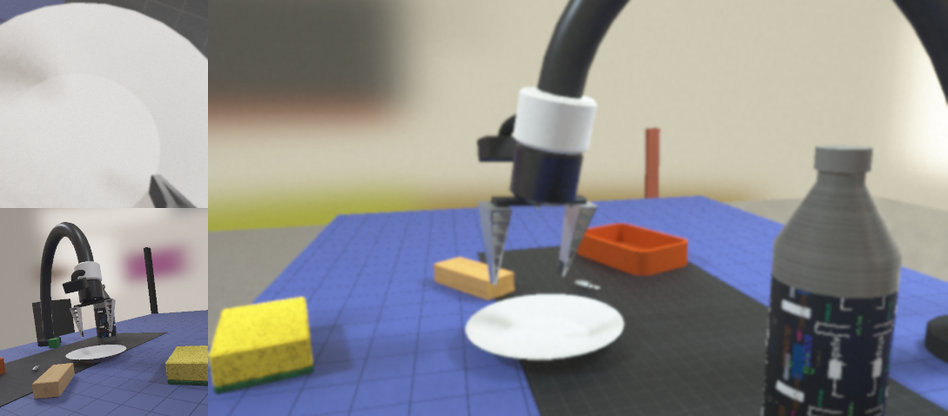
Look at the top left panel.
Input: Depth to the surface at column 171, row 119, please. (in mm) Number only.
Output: 165
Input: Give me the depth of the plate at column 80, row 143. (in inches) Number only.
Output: 6.6
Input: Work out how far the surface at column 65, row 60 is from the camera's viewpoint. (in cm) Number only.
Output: 15.3
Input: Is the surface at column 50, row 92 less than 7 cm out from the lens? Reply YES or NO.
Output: NO
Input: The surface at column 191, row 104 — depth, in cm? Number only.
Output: 15.9
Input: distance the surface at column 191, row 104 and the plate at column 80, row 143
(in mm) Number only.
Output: 57
